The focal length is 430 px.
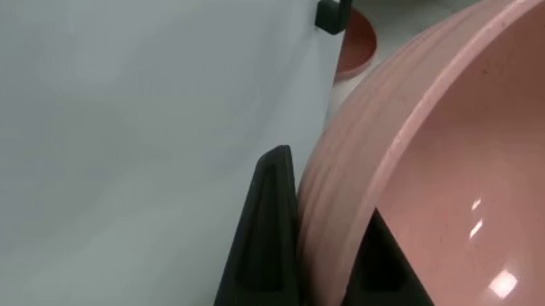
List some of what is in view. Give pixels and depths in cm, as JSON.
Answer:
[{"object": "pink bowl", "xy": [511, 198], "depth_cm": 15.4}]

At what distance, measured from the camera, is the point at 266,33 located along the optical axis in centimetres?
30.5

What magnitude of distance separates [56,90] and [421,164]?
174 millimetres

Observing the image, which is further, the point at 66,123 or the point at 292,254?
the point at 66,123

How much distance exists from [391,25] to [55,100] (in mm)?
535

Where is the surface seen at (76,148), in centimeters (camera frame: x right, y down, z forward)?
(-10.9, -0.2, 24.4)

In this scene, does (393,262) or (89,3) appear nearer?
(393,262)

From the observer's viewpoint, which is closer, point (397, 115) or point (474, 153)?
point (397, 115)

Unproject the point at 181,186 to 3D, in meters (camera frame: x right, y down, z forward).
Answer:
(-0.070, 0.026, 0.335)

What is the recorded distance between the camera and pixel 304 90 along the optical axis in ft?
1.27

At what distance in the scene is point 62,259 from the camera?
0.29m

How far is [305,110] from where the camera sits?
40.8 centimetres

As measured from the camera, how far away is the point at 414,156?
0.458ft

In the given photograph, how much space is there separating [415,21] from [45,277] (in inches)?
23.17

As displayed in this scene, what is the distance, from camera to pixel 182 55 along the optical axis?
26.1 cm

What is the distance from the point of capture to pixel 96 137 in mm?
249

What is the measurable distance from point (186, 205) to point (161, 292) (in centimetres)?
11.3

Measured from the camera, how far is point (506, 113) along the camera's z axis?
0.14 m
